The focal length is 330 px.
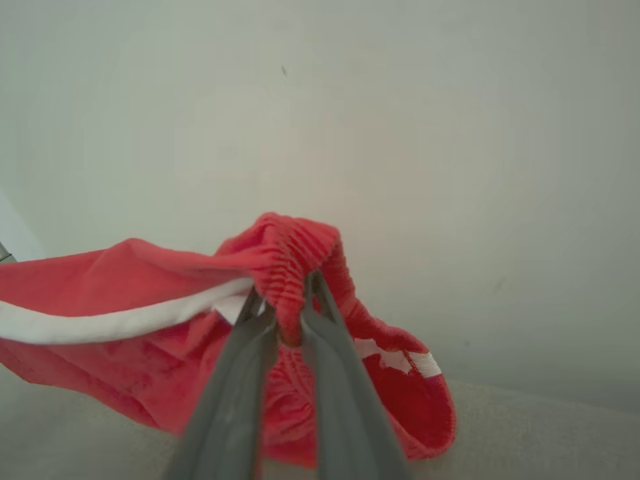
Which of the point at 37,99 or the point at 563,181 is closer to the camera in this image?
the point at 563,181

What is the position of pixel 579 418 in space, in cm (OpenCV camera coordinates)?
(15.5, 10.7, 19.7)

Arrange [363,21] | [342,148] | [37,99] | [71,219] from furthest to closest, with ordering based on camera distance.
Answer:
[71,219] > [37,99] > [342,148] > [363,21]

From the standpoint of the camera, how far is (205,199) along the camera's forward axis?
0.391 meters

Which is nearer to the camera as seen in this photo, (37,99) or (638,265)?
(638,265)

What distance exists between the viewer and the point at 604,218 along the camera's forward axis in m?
0.246

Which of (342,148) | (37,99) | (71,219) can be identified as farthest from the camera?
(71,219)

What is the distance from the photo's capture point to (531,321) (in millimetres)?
314

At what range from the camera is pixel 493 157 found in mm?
252

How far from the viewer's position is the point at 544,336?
318 mm

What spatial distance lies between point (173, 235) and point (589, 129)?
1.508 ft

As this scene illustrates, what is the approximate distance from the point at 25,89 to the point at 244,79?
36.8cm

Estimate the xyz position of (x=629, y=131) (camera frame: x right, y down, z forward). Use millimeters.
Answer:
(199, -70, 212)

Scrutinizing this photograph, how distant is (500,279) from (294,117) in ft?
0.779

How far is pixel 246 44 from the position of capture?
10.71 inches

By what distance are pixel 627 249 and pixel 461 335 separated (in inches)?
6.41

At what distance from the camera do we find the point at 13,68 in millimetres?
402

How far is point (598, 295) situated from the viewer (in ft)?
0.910

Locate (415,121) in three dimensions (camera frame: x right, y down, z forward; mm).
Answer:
(74, -92, 258)

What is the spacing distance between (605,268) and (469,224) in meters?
0.107

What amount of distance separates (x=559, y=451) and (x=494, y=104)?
21.9cm

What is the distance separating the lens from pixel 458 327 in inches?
13.81

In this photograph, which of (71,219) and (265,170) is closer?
(265,170)
